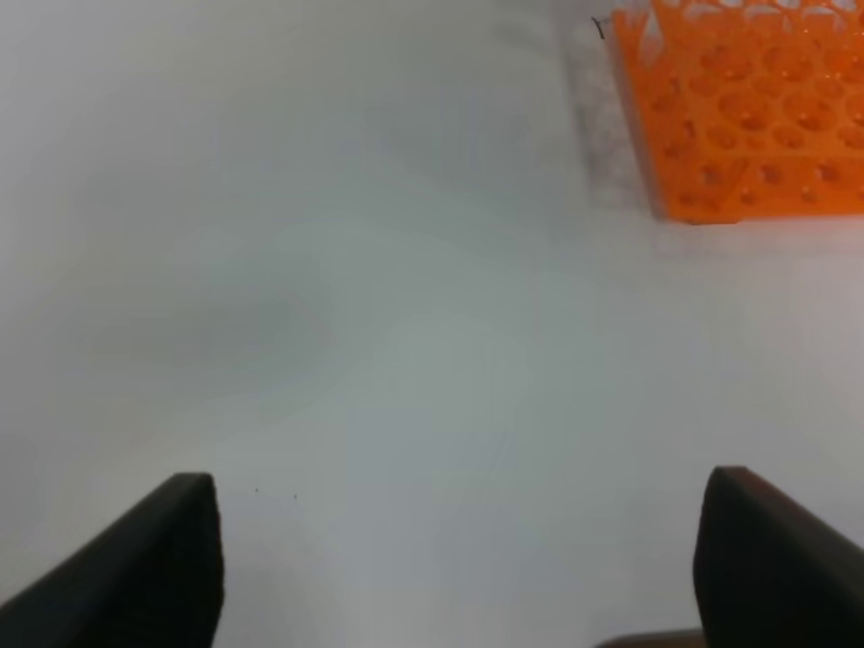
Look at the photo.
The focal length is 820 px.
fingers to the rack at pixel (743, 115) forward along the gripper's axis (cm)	32.5
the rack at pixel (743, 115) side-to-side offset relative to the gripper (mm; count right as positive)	152
